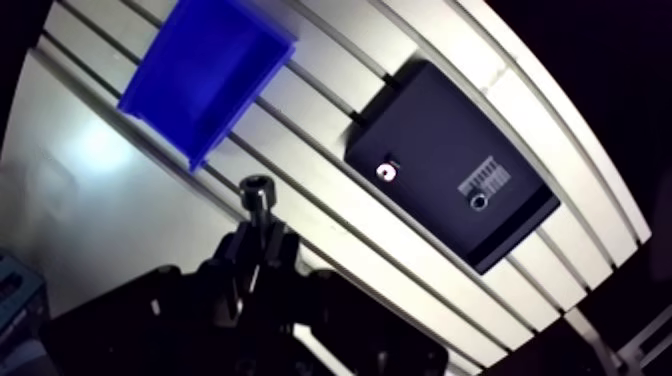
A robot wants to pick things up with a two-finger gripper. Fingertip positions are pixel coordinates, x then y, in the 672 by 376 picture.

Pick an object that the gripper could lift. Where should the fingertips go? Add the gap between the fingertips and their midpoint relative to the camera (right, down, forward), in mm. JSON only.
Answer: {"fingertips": [[407, 220], [423, 205]], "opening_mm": 25, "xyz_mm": [89, 16, 406]}

